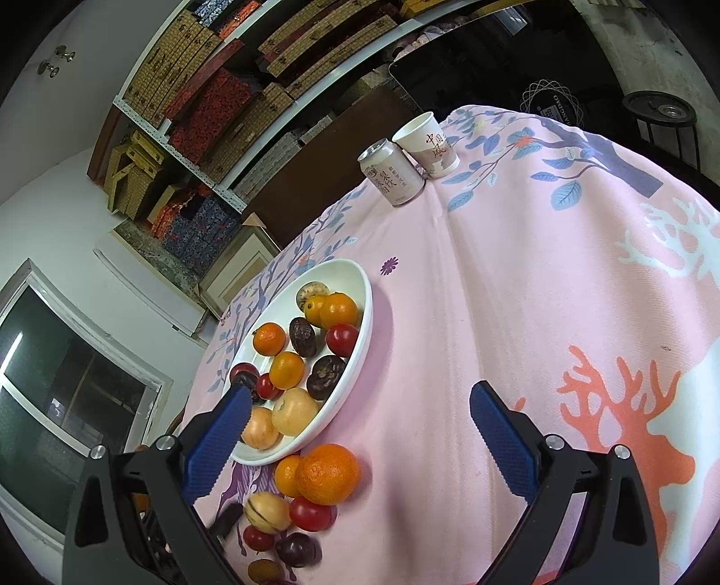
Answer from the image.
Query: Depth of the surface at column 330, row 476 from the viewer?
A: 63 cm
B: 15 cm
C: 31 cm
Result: B
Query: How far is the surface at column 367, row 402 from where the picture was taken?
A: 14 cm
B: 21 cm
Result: B
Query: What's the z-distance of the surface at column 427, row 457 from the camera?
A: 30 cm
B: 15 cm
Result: B
